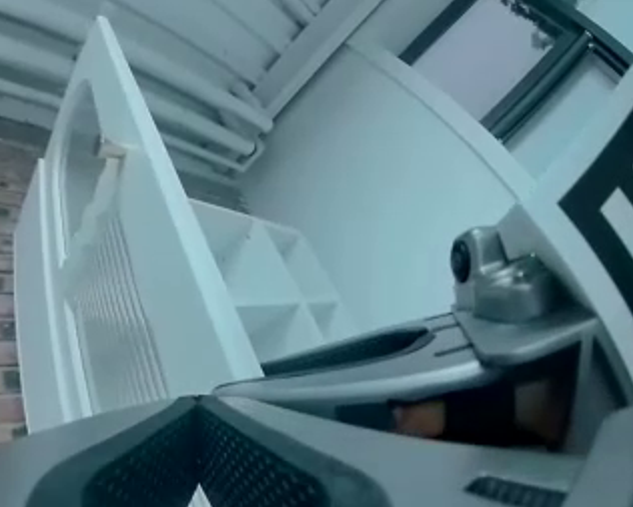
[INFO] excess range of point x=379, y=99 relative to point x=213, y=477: 1.39m.
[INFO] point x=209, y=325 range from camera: 0.14m.
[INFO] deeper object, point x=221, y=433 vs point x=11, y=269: Point x=11, y=269.
